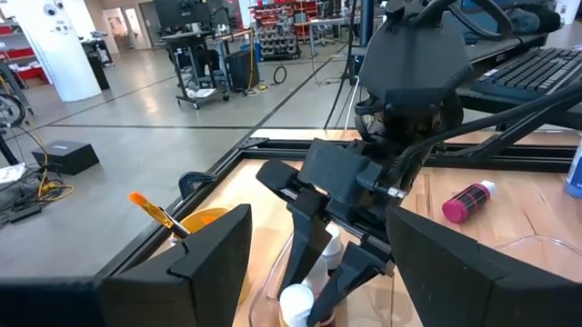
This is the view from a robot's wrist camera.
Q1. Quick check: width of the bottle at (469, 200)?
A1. 3.2 cm

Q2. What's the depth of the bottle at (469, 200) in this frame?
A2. 43.6 cm

